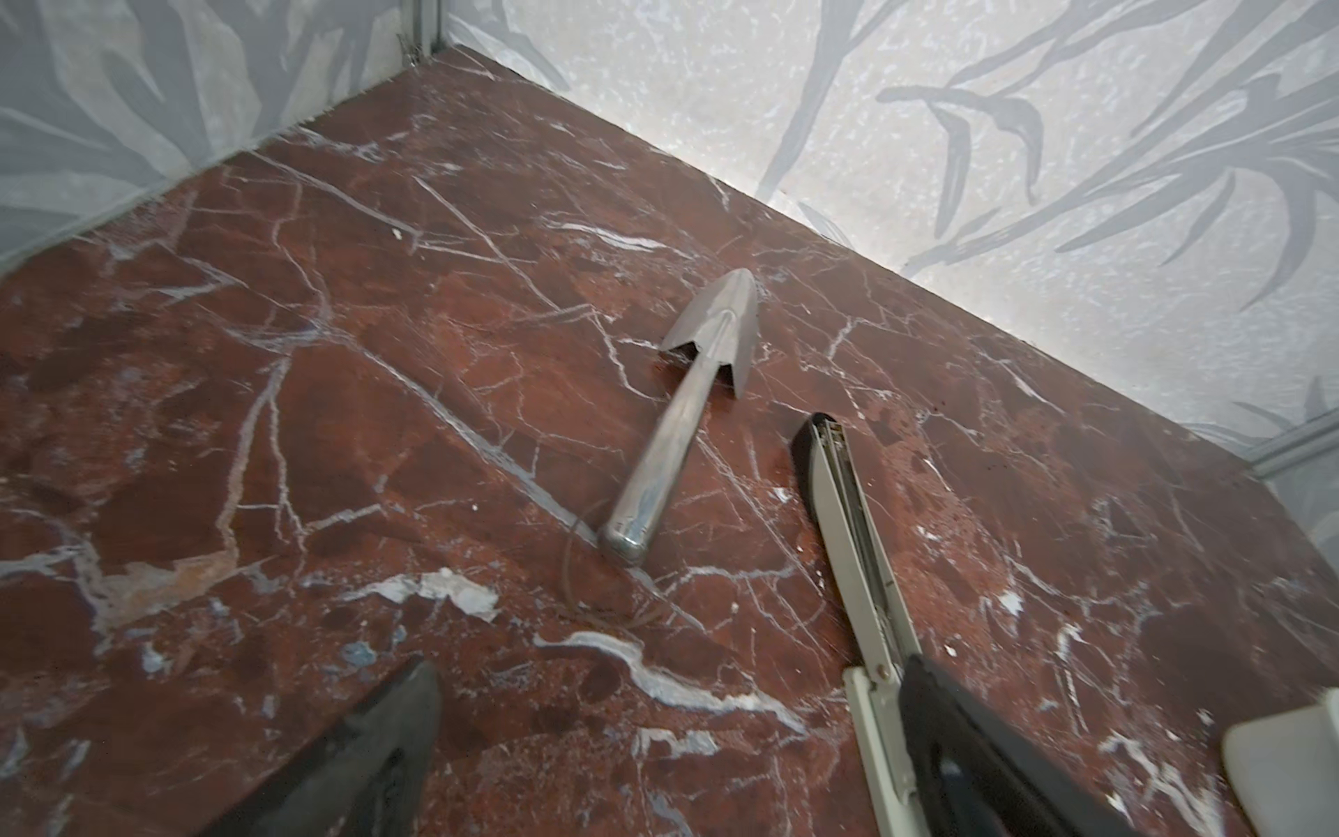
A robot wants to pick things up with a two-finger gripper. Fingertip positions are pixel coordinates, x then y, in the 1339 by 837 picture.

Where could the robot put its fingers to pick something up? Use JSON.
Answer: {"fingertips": [[656, 363], [729, 413]]}

